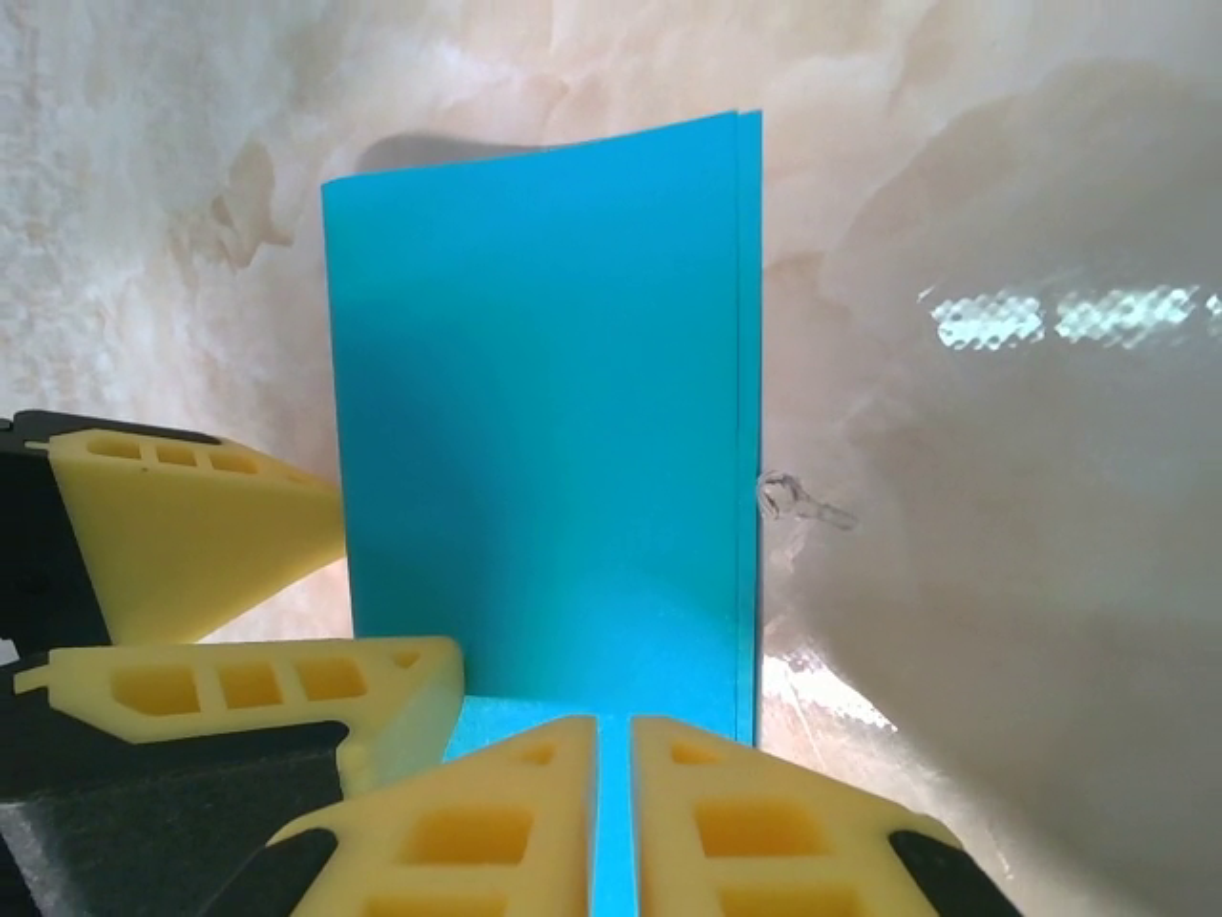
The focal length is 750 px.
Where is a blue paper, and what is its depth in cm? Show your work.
Position in the image: (545, 314)
Edge pixels: (542, 153), (542, 709)
Size in the image = 709 - 153 = 556 px
Actual size ≈ 9.0 cm
Depth = focal length · actual size / size in the image = 750 · 9.0 / 556 = 12.1 cm
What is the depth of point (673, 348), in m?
0.104
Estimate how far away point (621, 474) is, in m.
0.112
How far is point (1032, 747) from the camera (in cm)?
8.3
